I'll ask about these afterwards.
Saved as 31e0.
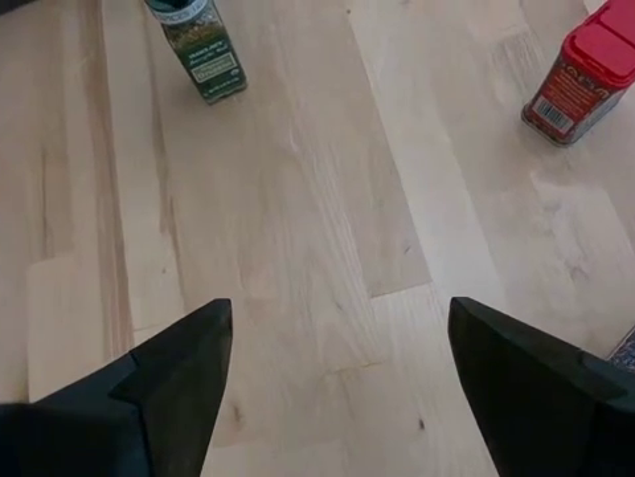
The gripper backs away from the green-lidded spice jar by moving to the right.
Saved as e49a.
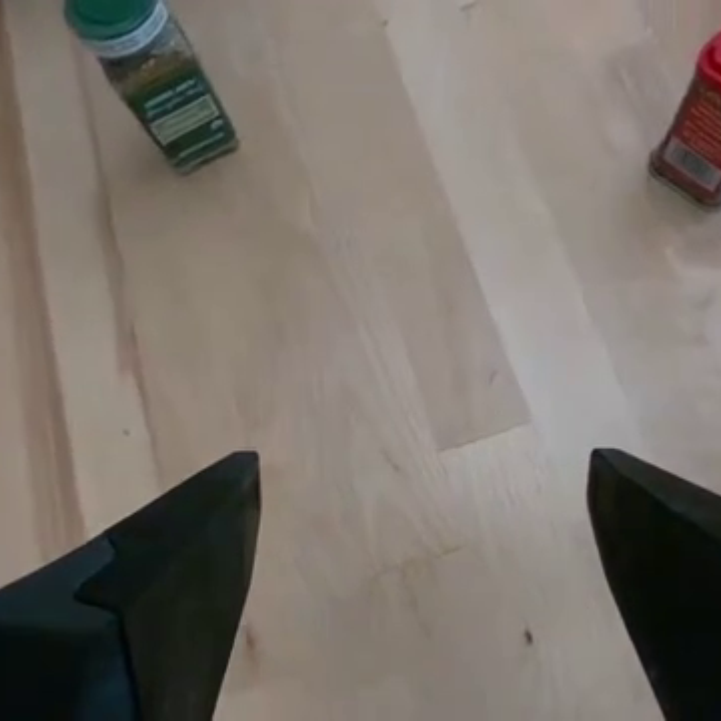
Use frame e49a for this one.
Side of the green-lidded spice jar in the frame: left.
